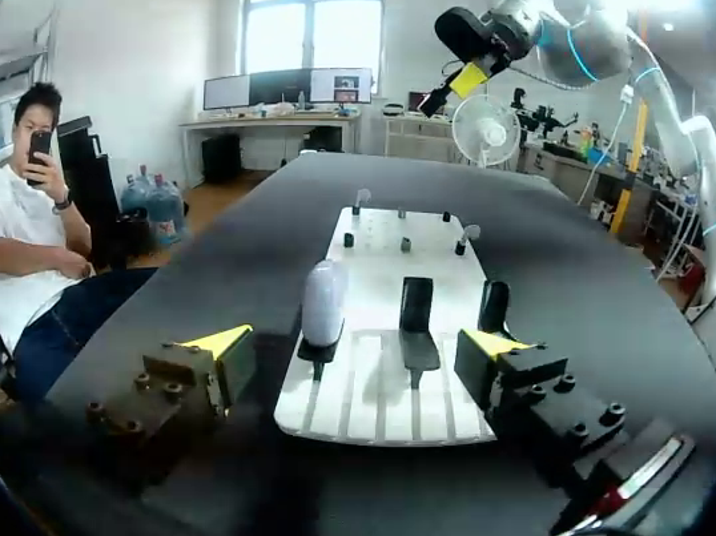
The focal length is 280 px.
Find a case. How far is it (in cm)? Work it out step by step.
Position in the image: (324, 303)
Opposite edges: (302, 301), (343, 305)
Size in the image = √((343 - 302)² + (305 - 301)²) = 41 px
Real size ≈ 2.3 cm
Depth = focal length × real size / size in the image = 280 × 2.3 / 41 = 15.7 cm
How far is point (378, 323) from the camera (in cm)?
19.6
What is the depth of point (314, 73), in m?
2.283
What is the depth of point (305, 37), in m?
2.448
